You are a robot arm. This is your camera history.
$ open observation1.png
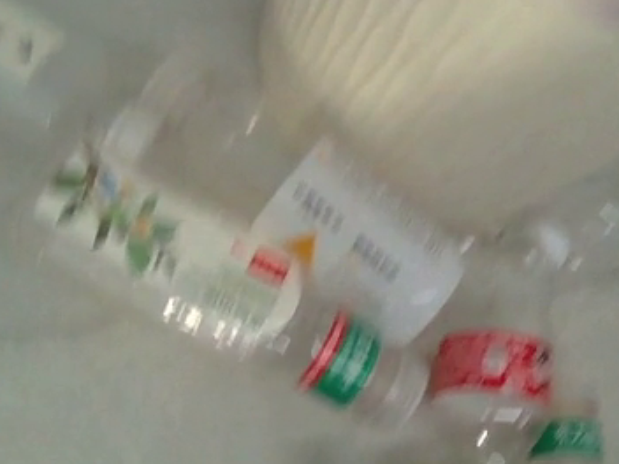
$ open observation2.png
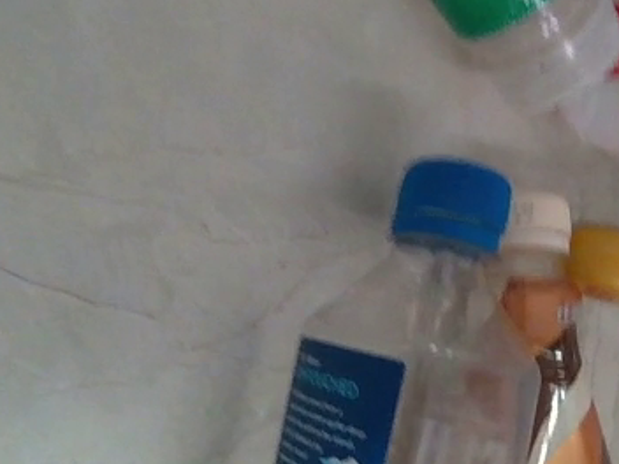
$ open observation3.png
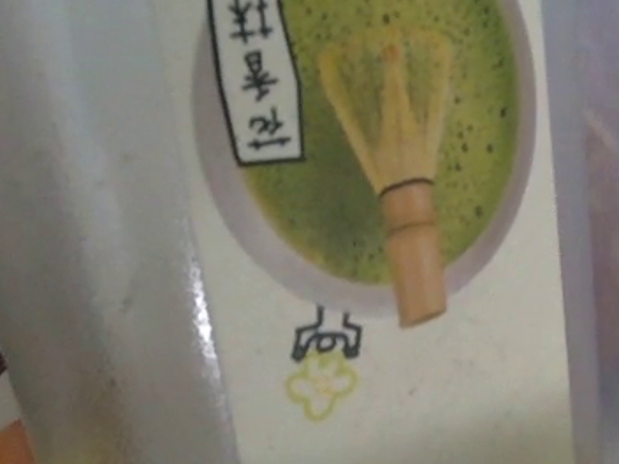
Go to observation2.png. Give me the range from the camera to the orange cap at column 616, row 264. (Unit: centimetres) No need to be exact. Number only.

21

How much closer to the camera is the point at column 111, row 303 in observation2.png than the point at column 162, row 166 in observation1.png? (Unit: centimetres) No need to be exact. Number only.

17

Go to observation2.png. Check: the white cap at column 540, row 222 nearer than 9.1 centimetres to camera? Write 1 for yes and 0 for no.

0

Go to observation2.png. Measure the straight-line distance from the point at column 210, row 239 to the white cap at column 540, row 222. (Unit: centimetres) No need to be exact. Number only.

10

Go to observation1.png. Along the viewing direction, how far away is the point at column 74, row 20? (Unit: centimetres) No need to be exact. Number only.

40

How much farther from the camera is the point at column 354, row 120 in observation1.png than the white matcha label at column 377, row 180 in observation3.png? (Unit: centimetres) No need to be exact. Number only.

29

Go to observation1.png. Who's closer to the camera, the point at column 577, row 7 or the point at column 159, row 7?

point at column 577, row 7

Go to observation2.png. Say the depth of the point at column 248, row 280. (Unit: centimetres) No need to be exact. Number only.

19

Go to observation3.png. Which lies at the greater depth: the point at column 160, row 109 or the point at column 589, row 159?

point at column 589, row 159

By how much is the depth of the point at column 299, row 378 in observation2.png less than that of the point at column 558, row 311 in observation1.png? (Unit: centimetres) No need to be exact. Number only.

27

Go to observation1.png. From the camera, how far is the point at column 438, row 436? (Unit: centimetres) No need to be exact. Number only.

38

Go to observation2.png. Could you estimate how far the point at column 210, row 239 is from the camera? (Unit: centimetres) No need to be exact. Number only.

18

